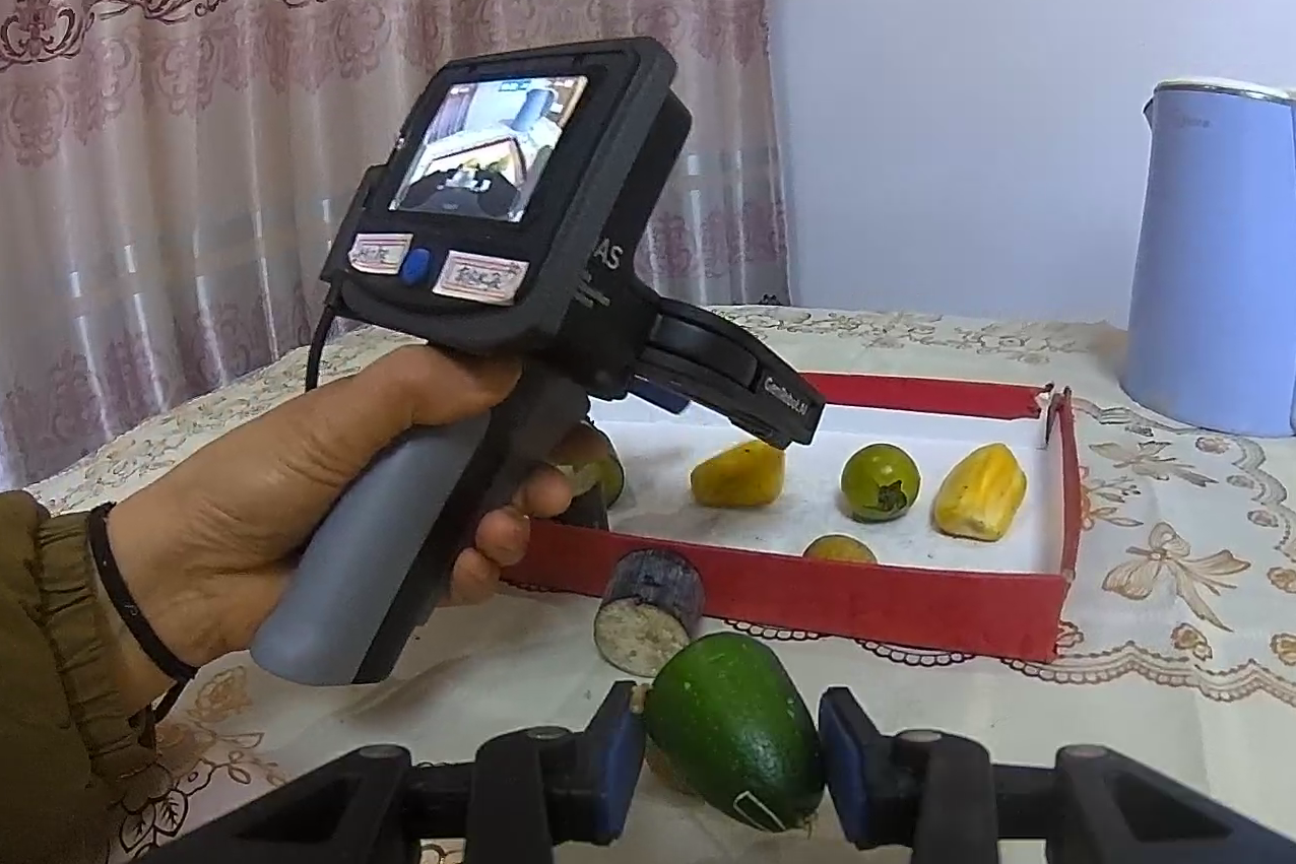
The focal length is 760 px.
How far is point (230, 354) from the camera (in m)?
0.894
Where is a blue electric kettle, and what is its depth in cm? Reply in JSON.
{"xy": [1230, 329], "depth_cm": 40.0}
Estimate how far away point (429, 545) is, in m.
0.195
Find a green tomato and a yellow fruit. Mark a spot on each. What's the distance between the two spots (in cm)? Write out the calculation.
Green tomato: at (881, 480), depth ≈ 32.4 cm
Yellow fruit: at (982, 493), depth ≈ 31.2 cm
Gap in the image plane ≈ 4.3 cm
Depth gap = 32.4 - 31.2 = 1.2 cm
Distance = √(gap in the image plane² + depth gap²) = √(4.3² + 1.2²) = 4.5 cm
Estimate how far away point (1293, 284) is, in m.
0.368
